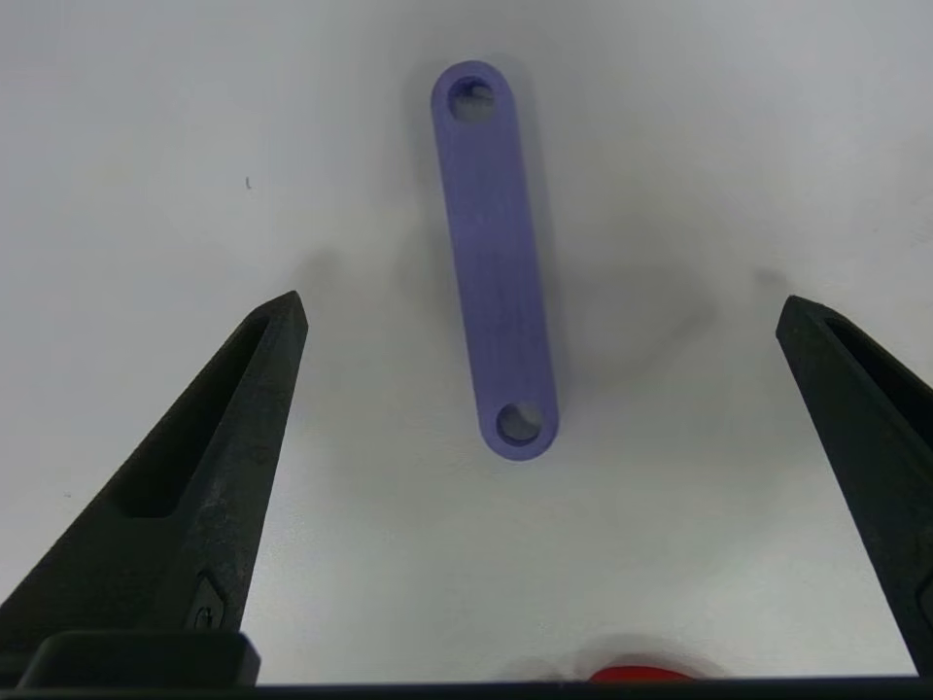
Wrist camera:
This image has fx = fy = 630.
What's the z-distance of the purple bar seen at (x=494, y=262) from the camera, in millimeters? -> 138 mm
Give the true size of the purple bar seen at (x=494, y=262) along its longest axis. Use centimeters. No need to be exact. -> 9 cm
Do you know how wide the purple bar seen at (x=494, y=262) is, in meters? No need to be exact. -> 0.02 m
